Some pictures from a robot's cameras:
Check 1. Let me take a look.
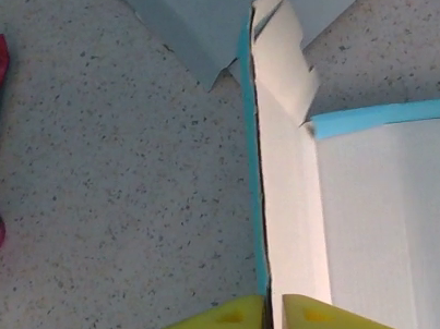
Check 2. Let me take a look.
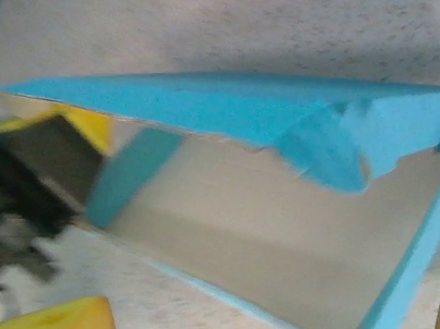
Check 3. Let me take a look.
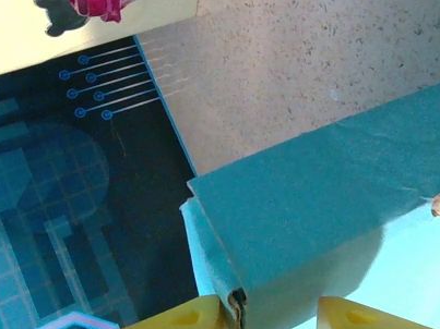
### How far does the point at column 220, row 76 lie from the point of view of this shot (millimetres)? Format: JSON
{"estimate_mm": 430}

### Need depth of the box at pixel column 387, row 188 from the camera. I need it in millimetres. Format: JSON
{"estimate_mm": 93}

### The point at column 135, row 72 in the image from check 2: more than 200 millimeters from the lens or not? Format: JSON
{"estimate": true}

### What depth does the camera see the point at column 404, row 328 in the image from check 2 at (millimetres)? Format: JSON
{"estimate_mm": 209}

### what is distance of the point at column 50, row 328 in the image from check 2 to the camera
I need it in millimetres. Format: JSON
{"estimate_mm": 80}

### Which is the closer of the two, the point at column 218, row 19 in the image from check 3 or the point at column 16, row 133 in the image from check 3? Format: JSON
{"estimate": "point at column 218, row 19 in the image from check 3"}

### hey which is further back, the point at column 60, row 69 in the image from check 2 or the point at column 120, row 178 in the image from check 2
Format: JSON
{"estimate": "point at column 60, row 69 in the image from check 2"}

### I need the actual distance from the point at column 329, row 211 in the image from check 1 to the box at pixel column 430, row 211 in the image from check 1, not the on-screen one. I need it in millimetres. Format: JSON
{"estimate_mm": 62}

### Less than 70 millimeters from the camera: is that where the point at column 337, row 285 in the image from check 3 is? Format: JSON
{"estimate": false}

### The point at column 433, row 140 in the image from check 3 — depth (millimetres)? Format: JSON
{"estimate_mm": 102}

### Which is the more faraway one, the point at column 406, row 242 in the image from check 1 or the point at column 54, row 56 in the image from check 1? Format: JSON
{"estimate": "point at column 54, row 56 in the image from check 1"}

